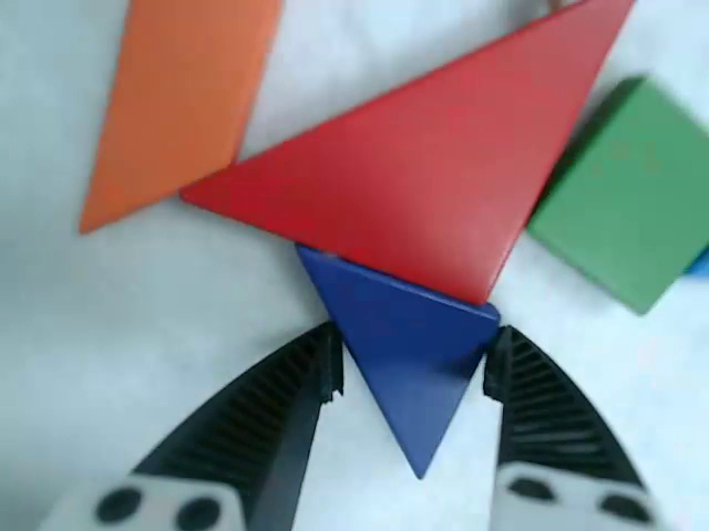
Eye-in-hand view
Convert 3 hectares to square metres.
30,000 square metres
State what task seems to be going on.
The gripper seems to be picking up or placing a flat, coloured shape among other pieces.
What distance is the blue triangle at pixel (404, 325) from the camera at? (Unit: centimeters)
About 11.1 centimeters
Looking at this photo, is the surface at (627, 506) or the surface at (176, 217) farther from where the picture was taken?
The surface at (176, 217)
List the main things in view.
Red triangle, blue triangle, orange piece, green block, gripper fingers
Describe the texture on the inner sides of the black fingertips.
They have a row of parallel ridges.
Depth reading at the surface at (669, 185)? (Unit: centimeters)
About 10.2 centimeters
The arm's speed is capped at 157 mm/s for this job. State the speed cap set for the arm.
The arm's speed is capped at 157 mm/s.
